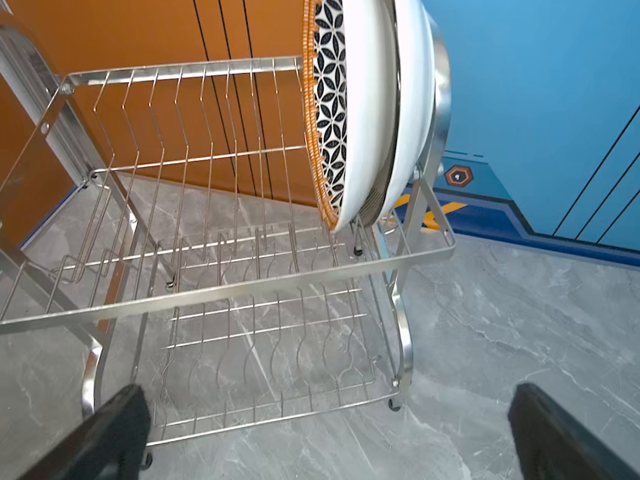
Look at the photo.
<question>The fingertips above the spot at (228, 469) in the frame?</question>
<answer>Yes.</answer>
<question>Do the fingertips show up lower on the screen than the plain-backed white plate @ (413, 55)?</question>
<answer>Yes.</answer>
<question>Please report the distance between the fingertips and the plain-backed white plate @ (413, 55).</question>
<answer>15.3 centimetres.</answer>
